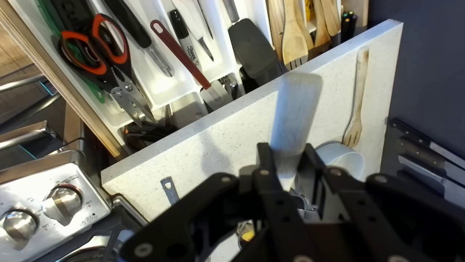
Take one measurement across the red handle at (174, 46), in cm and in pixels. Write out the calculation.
Actual span ≈ 16.2 cm
Endpoints: (152, 21), (209, 86)
Apparent span = √((209 - 152)² + (86 - 21)²) = 86 px
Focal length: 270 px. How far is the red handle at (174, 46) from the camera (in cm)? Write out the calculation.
Depth = focal length × actual span / apparent span = 270 × 16.2 / 86 = 50.9 cm
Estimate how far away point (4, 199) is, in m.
0.374
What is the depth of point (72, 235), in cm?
42.8
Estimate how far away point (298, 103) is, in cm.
13.9
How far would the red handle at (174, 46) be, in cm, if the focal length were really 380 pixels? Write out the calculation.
Depth = focal length × actual span / apparent span = 380 × 16.2 / 86 = 71.6 cm
